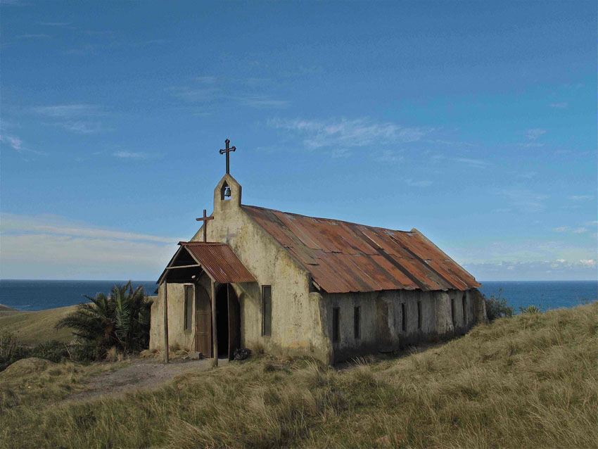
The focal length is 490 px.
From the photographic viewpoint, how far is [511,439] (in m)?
7.10

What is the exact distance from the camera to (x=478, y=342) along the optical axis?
653 inches

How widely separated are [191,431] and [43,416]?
3.66 m

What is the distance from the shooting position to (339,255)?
18.2 metres

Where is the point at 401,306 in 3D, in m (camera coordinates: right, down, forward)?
(3.80, 3.04, 18.09)

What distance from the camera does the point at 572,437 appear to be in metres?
6.74

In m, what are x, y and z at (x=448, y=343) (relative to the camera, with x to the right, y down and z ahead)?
(5.82, 4.61, 18.98)

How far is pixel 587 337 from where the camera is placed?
13.5 meters

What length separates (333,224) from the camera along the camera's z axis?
2206cm

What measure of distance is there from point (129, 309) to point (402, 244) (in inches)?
519

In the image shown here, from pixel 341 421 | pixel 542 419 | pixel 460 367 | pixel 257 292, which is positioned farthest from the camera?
pixel 257 292

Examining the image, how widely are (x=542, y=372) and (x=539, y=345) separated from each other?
359 centimetres

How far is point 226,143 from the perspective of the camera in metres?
18.1

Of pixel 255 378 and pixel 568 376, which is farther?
pixel 255 378

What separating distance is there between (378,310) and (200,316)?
6400 mm

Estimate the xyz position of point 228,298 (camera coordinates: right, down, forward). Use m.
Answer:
(-2.34, 2.45, 16.12)

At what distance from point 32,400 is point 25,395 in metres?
0.58

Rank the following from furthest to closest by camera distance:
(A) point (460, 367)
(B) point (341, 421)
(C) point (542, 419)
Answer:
1. (A) point (460, 367)
2. (B) point (341, 421)
3. (C) point (542, 419)

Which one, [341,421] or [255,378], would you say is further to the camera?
[255,378]

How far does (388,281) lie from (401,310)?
4.14 ft

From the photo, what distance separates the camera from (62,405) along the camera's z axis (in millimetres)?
10086

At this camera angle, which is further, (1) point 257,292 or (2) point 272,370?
(1) point 257,292

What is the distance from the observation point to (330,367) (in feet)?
44.7
